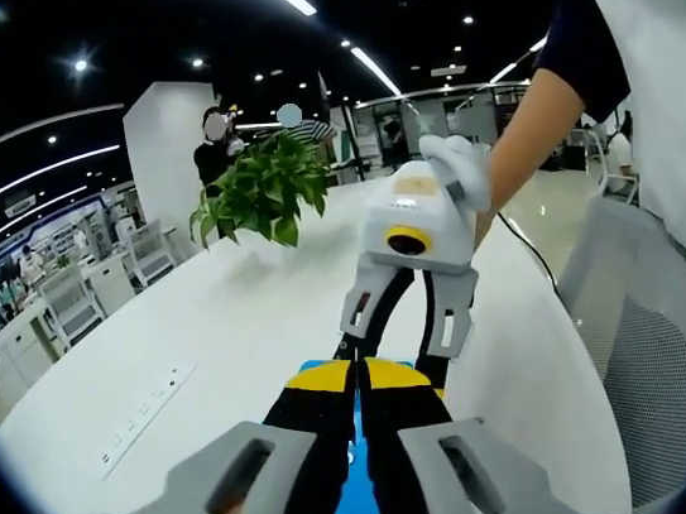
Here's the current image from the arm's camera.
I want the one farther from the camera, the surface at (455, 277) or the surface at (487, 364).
My answer is the surface at (487, 364).
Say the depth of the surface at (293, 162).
Maybe 0.622 metres.
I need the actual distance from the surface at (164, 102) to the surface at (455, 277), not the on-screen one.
They're about 3.556 metres apart.
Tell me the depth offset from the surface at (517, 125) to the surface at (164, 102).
The gap is 2.060 metres.
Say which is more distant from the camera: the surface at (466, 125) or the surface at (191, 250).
I think the surface at (466, 125).
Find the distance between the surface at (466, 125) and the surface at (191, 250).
Around 5.475 metres, point to point.
